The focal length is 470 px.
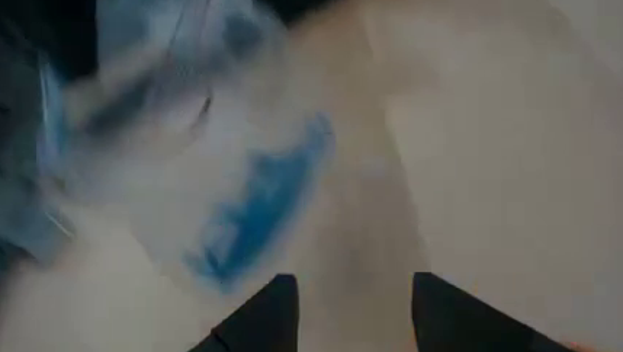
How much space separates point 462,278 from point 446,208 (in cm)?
4.7

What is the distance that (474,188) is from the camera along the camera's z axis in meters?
0.274

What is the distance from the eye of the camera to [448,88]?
1.095 feet

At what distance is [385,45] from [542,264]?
0.774 ft

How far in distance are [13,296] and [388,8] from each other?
48.4 centimetres

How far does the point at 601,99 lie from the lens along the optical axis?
265 millimetres

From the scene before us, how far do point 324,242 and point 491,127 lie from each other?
129 mm

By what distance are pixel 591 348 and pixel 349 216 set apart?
0.159 m

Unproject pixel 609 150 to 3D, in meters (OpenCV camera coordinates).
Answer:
(0.157, -0.013, 0.245)

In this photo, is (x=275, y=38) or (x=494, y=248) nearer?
(x=494, y=248)

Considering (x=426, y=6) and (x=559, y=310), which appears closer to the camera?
(x=559, y=310)

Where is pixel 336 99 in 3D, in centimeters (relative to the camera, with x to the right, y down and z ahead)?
(2.1, -6.2, 39.4)

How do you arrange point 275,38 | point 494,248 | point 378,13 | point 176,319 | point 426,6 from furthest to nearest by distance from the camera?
point 275,38
point 378,13
point 426,6
point 176,319
point 494,248

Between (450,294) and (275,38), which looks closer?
(450,294)

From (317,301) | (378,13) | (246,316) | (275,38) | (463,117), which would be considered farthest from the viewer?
(275,38)

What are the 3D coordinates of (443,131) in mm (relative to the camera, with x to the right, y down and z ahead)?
(87, -29, 312)

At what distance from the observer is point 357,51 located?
417 mm

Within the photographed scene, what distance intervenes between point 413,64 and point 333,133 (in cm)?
8.0

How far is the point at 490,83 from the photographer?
0.316 m

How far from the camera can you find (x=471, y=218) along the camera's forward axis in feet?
0.866

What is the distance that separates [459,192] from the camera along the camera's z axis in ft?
0.912

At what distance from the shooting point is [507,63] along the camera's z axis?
12.51 inches

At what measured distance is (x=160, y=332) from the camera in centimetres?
34.5
